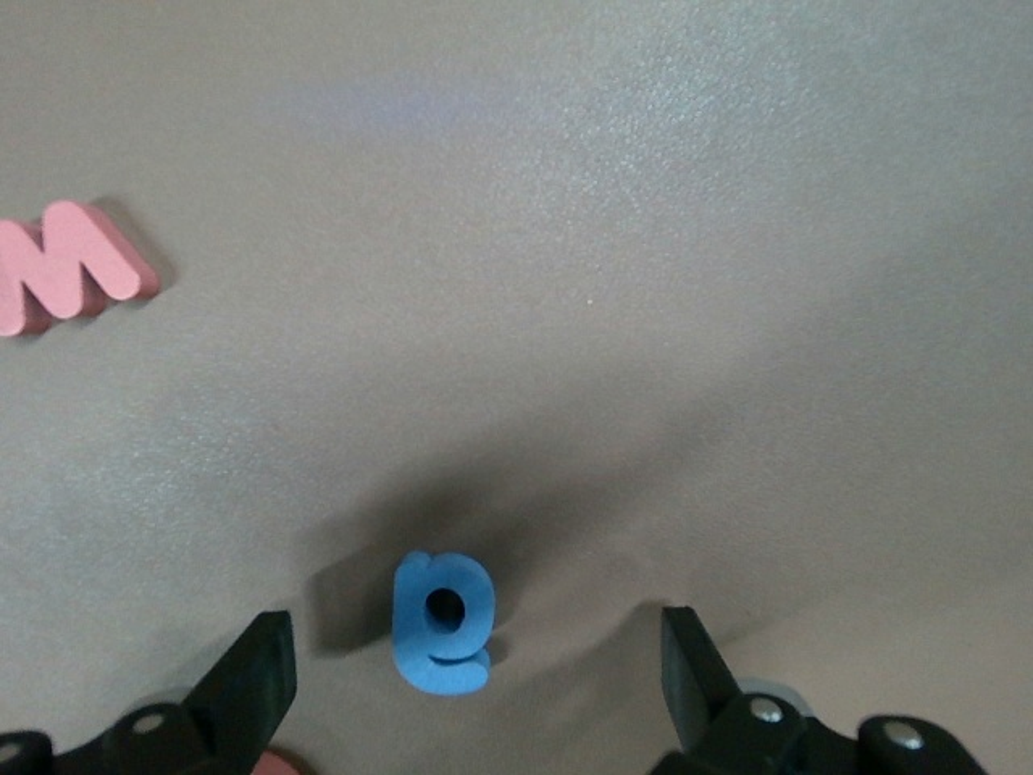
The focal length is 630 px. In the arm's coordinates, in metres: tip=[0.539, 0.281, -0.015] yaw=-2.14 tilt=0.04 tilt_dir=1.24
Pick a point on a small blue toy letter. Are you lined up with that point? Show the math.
Small blue toy letter: at (443, 622)
Spot straight below the gripper: (478, 617)
Error right in the picture ≈ -0.008 m
Error up in the picture ≈ 0.005 m
Picture right, in the arm's axes = (cos(yaw), sin(yaw)) = (cos(-2.14), sin(-2.14)) = (-0.539, -0.842)
Picture up, in the arm's axes = (-sin(yaw), cos(yaw)) = (0.842, -0.539)
Move = error right × picture right + error up × picture up = -0.008 × (-0.539, -0.842) + 0.005 × (0.842, -0.539) = (0.009, 0.004) m
New position = tip + move = (0.539, 0.281) + (0.009, 0.004) = (0.548, 0.285) m
Length of the move = √(0.009² + 0.004²) = 0.010 m
Lined up (within 0.02 m)? 0.010 < 0.02, so yes
